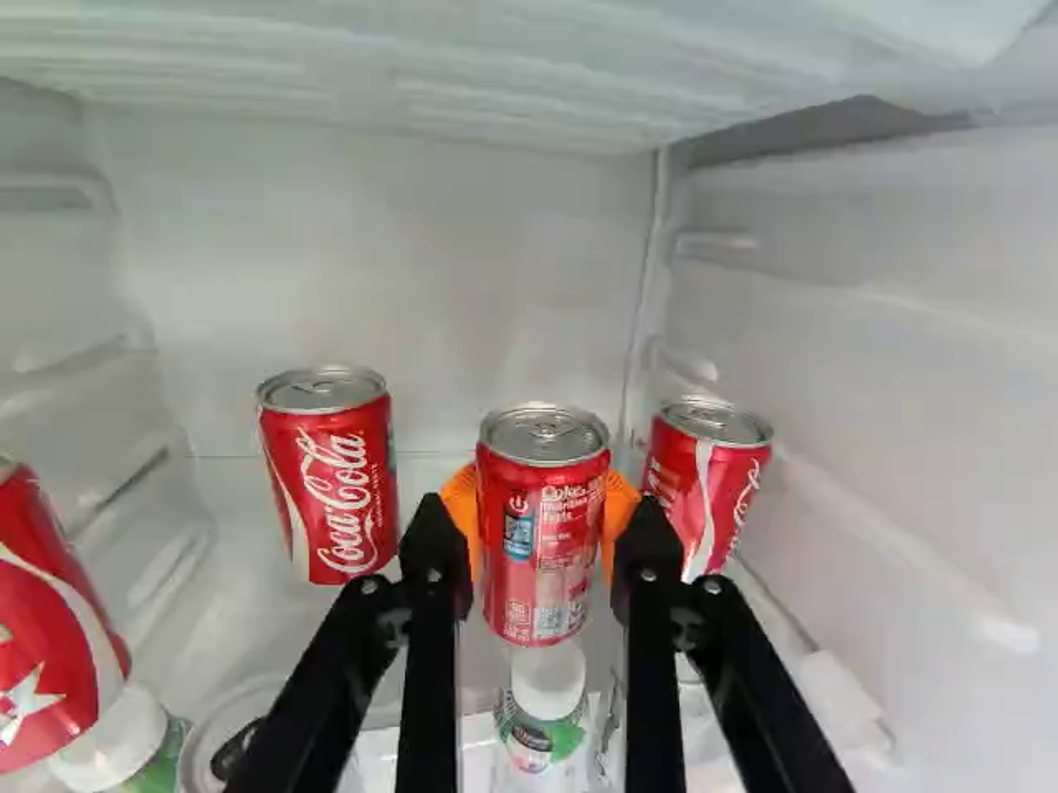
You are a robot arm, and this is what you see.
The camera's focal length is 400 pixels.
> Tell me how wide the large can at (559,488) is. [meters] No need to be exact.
0.05 meters
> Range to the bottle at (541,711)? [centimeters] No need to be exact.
20 centimeters
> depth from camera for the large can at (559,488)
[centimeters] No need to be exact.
14 centimeters
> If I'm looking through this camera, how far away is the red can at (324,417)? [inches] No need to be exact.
7 inches
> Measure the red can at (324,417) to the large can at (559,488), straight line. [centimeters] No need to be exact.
11 centimeters
